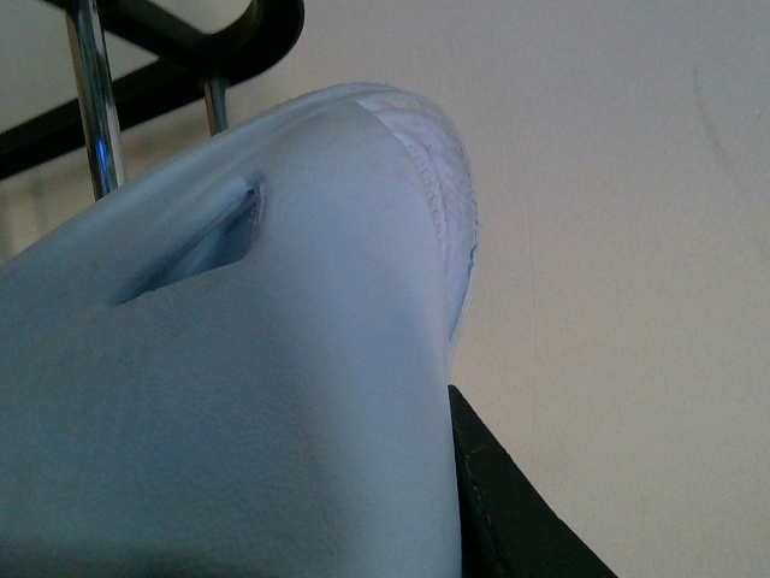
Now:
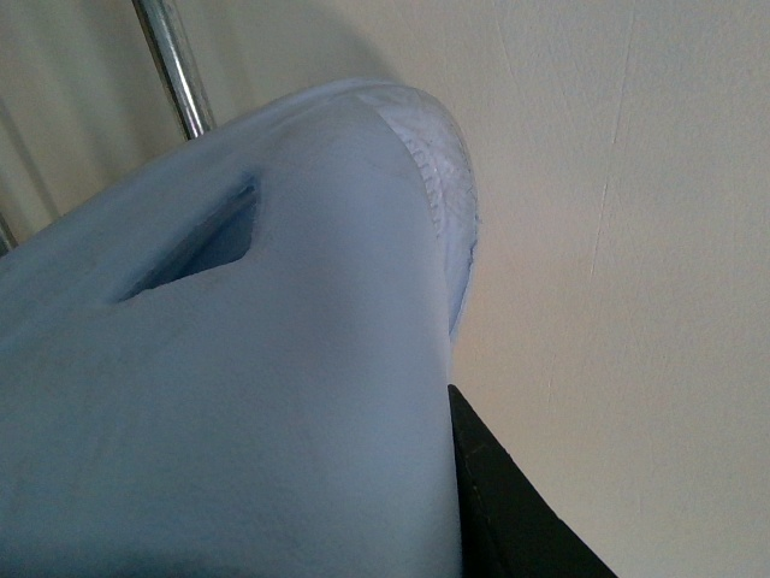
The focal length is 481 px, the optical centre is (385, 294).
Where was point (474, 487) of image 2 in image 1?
on the gripper
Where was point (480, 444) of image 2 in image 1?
on the gripper
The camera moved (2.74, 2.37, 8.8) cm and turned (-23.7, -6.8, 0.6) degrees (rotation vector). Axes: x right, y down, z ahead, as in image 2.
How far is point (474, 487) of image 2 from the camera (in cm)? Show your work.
In image 1: it moves with the camera, so can't triangulate
Depth by eye ≈ 6.9 cm
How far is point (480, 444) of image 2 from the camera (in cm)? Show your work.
In image 1: it moves with the camera, so can't triangulate
Depth by eye ≈ 7.7 cm
